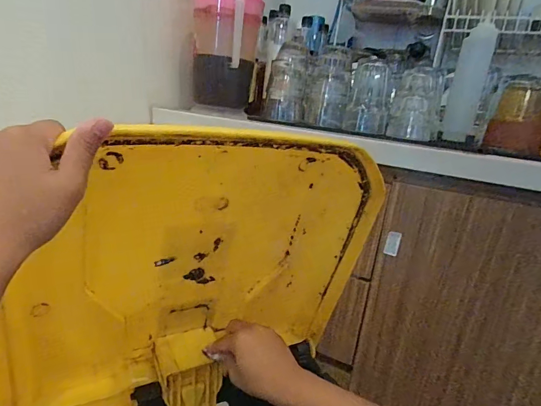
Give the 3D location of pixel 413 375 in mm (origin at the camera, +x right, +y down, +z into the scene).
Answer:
(277, 335, 723)

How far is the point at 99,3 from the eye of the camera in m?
0.689

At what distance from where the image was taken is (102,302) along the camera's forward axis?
0.414 m

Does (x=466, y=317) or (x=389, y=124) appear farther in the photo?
(x=389, y=124)

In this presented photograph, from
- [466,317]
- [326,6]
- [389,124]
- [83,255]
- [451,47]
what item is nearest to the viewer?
[83,255]

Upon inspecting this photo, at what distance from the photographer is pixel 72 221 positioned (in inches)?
13.55

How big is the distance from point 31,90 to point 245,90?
0.431m

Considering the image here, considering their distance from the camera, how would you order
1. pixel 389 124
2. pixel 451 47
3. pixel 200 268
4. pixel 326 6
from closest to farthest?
1. pixel 200 268
2. pixel 389 124
3. pixel 451 47
4. pixel 326 6

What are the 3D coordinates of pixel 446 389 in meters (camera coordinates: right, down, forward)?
(0.333, 0.352, 0.704)

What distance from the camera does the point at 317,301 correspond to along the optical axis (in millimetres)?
571

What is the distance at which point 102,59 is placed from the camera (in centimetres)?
71.2

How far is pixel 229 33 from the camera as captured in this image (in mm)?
803

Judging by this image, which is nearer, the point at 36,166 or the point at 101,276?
the point at 36,166

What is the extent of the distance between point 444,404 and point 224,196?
62.0 cm

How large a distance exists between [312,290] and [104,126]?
15.47 inches

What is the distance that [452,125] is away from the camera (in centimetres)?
90.0

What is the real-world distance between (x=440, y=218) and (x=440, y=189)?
5.1 centimetres

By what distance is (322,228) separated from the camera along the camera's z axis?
0.504 metres

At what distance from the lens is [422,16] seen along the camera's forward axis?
3.488ft

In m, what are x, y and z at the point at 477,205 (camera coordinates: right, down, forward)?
(0.337, 0.004, 0.620)

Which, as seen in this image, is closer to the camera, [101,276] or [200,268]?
[101,276]

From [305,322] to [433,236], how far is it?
0.276 m

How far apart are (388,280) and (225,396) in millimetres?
365
